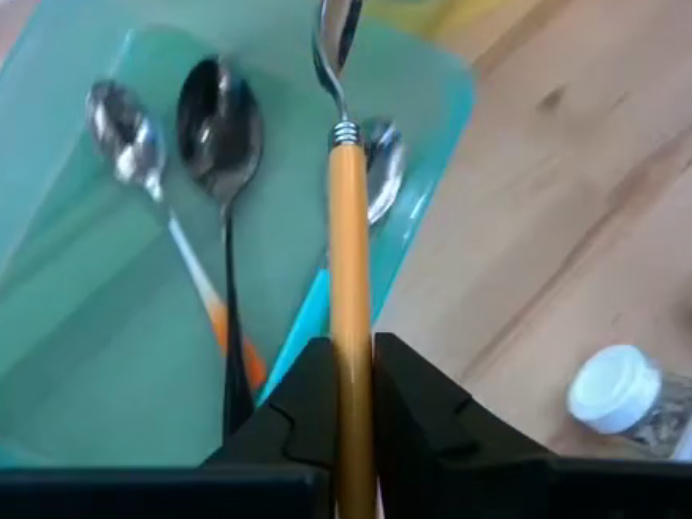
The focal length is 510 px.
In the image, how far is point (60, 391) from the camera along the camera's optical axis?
244 mm

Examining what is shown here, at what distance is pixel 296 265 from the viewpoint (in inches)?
10.72

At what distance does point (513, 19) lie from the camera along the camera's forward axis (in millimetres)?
315

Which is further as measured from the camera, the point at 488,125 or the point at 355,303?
the point at 488,125

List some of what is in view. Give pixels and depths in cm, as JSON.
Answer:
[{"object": "yellow-orange handle", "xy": [344, 215], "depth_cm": 10.7}]

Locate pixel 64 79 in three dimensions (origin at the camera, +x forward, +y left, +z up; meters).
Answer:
(0.265, 0.153, 0.098)

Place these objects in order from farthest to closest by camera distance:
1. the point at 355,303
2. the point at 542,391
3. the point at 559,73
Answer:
the point at 559,73 > the point at 542,391 > the point at 355,303

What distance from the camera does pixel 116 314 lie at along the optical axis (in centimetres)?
25.4

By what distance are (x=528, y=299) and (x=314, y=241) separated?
0.12 meters

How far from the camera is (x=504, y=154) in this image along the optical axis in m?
0.30

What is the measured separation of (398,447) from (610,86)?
0.32 m

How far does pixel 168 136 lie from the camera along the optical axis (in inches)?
10.68

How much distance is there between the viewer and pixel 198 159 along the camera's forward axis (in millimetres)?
256

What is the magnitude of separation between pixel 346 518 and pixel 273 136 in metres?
0.23

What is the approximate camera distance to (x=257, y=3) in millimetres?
290

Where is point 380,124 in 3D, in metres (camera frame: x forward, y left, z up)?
(0.269, -0.017, 0.070)

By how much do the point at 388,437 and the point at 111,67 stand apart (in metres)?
0.27
